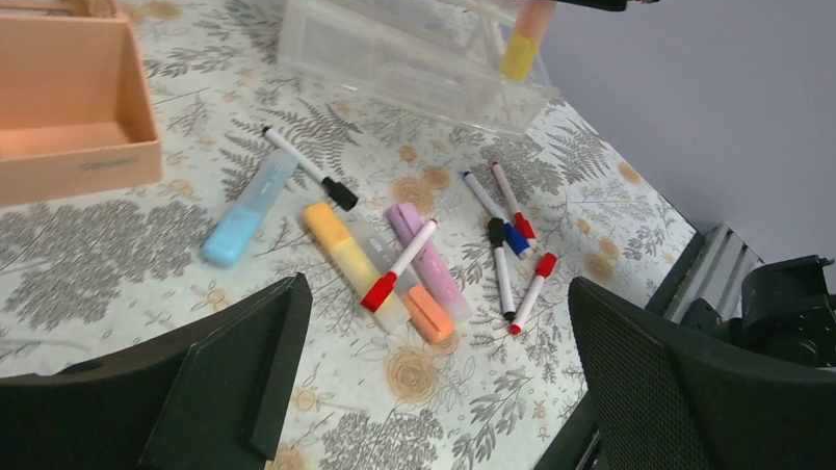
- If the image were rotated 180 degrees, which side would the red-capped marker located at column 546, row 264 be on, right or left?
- Left
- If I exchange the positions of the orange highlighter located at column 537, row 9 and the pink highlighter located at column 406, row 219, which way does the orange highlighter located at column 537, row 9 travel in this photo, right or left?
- Left
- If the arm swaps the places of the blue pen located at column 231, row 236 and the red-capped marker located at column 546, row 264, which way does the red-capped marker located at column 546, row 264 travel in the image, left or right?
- Left
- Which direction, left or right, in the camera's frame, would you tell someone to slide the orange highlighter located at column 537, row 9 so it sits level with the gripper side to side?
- Left
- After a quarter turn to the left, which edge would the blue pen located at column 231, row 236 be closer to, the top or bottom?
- Bottom
